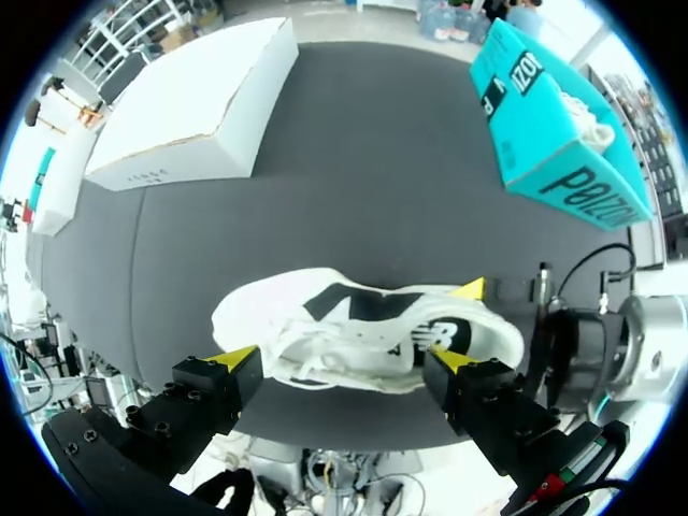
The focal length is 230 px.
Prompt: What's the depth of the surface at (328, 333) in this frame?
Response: approx. 154 mm

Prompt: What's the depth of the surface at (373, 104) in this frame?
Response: approx. 269 mm

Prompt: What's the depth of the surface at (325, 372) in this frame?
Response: approx. 159 mm

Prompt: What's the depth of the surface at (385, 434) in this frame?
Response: approx. 238 mm

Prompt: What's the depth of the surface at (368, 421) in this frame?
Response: approx. 240 mm

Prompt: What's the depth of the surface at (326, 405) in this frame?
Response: approx. 243 mm

